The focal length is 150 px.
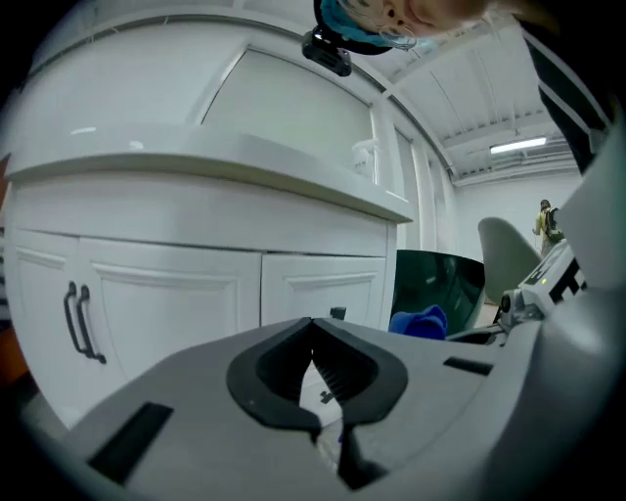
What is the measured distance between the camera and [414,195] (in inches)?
75.51

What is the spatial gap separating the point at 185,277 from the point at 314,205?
227mm

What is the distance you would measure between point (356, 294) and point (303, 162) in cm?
28.4

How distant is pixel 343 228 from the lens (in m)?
0.296

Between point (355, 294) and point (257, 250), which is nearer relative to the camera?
point (257, 250)

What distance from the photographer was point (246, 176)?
184 mm

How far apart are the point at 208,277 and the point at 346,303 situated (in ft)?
0.863

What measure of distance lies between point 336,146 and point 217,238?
1479mm

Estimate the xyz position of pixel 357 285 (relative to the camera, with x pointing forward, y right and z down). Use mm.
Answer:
(318, 105, 86)

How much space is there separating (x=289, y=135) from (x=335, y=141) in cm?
50.3

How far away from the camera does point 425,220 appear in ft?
6.624

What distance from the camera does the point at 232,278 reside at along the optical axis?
0.599 feet

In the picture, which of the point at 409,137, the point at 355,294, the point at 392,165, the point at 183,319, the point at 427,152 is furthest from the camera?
the point at 427,152

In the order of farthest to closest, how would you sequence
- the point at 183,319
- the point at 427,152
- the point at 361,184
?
the point at 427,152 → the point at 361,184 → the point at 183,319

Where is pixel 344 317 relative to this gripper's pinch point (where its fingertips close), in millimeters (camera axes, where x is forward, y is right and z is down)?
(189, 66, 101)

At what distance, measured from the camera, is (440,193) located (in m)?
2.256

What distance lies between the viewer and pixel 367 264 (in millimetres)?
331

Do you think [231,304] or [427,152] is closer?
[231,304]

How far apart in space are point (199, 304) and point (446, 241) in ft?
10.084

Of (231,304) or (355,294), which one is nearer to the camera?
(231,304)

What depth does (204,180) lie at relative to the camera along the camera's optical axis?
0.544 feet

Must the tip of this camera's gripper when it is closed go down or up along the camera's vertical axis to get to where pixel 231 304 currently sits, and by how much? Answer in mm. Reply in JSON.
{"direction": "down", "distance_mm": 26}

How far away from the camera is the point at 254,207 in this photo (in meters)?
0.203

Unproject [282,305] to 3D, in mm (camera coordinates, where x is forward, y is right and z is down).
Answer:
(218, -45, 92)

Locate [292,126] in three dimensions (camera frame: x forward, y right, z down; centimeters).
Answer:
(98.9, -14.5, -97.4)

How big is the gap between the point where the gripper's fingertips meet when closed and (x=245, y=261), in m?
0.133

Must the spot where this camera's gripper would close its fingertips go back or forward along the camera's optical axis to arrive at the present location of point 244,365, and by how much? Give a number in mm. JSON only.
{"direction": "back", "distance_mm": 57}
